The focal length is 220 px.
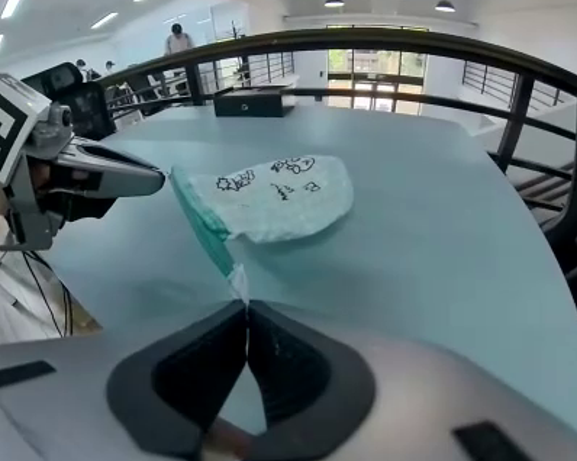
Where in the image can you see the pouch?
(273,197)

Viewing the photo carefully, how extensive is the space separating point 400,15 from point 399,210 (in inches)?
286.43

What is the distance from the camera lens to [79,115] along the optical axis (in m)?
0.715

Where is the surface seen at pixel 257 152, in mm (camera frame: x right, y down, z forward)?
(-64, -165, 445)

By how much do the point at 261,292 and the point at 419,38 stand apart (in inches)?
34.33

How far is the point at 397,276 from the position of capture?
236 millimetres

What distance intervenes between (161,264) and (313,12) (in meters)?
7.182

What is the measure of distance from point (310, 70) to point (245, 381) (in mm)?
7431

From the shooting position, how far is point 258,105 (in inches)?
23.69

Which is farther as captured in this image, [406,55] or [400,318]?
[406,55]

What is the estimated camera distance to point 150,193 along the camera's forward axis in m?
0.187

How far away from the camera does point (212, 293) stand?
21.4cm

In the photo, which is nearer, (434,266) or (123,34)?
(434,266)

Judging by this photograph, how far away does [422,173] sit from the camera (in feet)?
1.267

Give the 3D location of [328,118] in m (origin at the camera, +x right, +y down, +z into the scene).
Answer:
(0.130, -0.331, 0.608)

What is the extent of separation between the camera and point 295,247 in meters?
0.263

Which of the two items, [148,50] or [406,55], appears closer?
[148,50]

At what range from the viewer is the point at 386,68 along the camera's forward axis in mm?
4994
